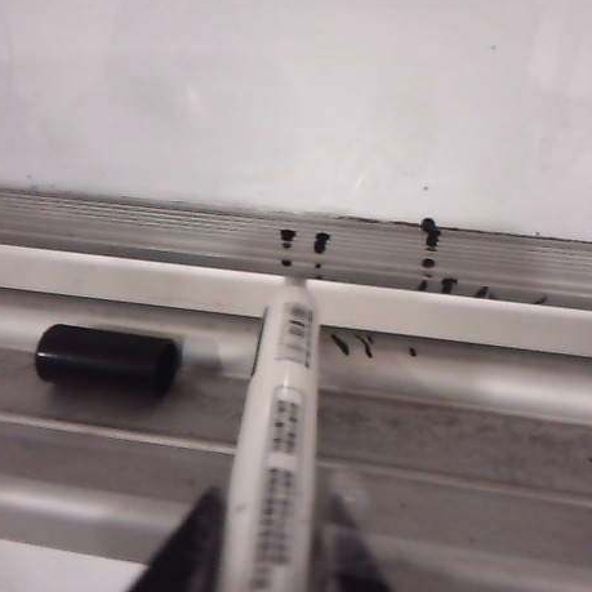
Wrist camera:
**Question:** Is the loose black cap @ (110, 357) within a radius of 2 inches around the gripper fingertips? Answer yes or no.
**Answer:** No

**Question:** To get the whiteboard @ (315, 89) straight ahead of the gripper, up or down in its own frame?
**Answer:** It's up in the gripper's frame.

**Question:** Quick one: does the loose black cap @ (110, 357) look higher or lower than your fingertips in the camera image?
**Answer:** In the camera image, the loose black cap @ (110, 357) appears higher than the fingertips.

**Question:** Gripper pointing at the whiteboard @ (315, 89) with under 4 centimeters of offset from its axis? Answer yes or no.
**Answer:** No

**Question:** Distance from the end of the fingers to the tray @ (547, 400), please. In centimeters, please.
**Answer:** 7 centimeters, roughly.

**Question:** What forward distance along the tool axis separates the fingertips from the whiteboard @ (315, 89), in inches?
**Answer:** Approximately 2 inches.

